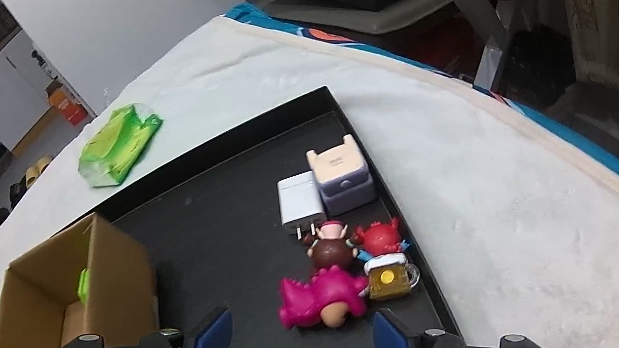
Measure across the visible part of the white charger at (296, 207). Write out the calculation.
True size ≈ 3.6 cm
Edges: (280, 212), (320, 200)
Size in the image = √((320 - 280)² + (212 - 200)²) = 42 px
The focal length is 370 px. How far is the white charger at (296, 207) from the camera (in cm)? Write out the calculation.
Depth = focal length · true size / size in the image = 370 · 3.6 / 42 = 31.7 cm
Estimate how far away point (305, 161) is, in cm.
36.0
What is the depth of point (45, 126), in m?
2.12
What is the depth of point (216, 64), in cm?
55.9
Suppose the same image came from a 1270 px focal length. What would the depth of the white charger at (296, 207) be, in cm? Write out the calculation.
Depth = focal length · true size / size in the image = 1270 · 3.6 / 42 = 108.9 cm
